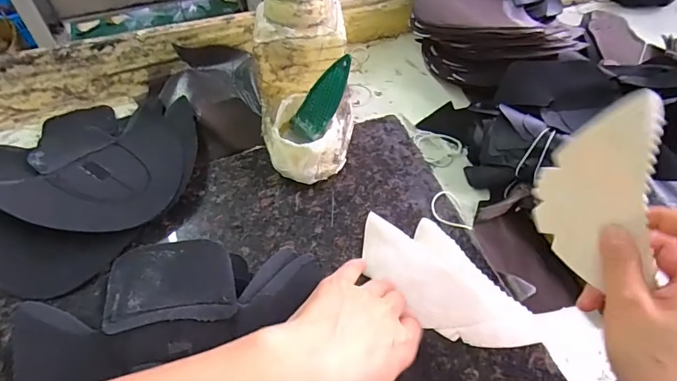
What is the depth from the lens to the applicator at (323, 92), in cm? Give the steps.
Edges: (351, 58), (301, 137)
Real size parallel to the image plane ≈ 9.7 cm
Apparent size = √((351 - 301)² + (137 - 58)²) = 93 px
Focal length ≈ 430 px
Depth = focal length · real size / apparent size = 430 · 9.7 / 93 = 44.8 cm
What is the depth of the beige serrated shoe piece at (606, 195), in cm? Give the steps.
Edges: (610, 105), (601, 291)
Real size parallel to the image plane ≈ 13.7 cm
Apparent size = √((610 - 601)² + (291 - 105)²) = 186 px
Depth = focal length · real size / apparent size = 430 · 13.7 / 186 = 31.7 cm
